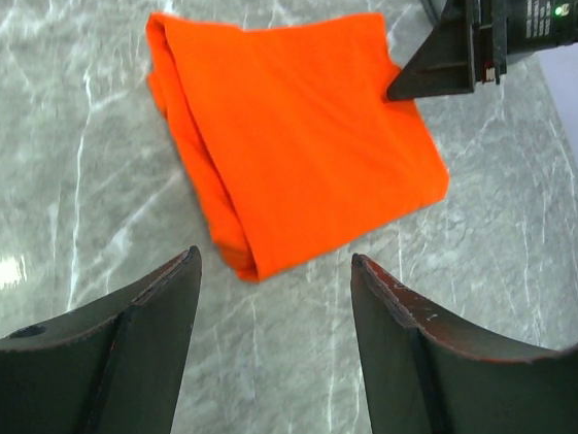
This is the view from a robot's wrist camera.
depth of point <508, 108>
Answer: 57.6 cm
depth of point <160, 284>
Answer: 10.8 cm
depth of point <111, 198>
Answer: 26.9 cm
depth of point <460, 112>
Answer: 50.8 cm
